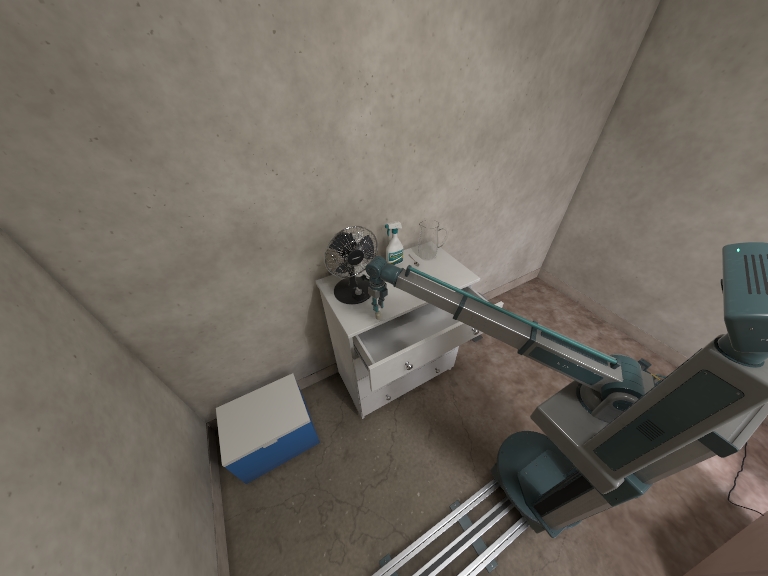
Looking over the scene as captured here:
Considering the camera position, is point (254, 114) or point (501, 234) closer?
point (254, 114)

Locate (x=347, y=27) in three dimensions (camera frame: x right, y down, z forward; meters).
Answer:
(-0.129, -0.924, 0.989)

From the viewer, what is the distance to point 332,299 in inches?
56.59

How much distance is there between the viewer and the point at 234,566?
139.1cm

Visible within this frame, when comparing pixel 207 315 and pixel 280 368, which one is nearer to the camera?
pixel 207 315

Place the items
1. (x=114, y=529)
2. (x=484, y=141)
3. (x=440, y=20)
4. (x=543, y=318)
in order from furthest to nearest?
(x=543, y=318), (x=484, y=141), (x=440, y=20), (x=114, y=529)

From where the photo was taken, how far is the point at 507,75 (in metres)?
1.418

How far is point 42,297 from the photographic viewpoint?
911mm

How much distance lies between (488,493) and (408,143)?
192.3 cm

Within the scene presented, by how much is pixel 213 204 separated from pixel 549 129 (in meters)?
1.996

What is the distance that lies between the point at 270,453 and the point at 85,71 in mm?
1743

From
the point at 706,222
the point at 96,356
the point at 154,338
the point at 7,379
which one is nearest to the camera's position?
the point at 7,379

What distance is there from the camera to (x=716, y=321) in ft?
6.189

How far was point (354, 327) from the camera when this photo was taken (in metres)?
1.295

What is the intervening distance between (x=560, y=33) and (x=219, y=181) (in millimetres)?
1811

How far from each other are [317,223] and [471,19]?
1090 millimetres

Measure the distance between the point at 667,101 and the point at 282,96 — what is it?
7.559ft

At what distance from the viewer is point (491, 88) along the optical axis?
1.416 metres

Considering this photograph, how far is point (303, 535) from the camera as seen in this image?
1.473 metres

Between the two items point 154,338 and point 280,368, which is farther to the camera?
point 280,368

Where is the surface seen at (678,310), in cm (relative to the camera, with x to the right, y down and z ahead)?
(215.9, 16.5, 204.6)

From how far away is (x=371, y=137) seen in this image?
1.258 m

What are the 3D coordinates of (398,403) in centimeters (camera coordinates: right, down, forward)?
(10.4, 82.6, 199.5)
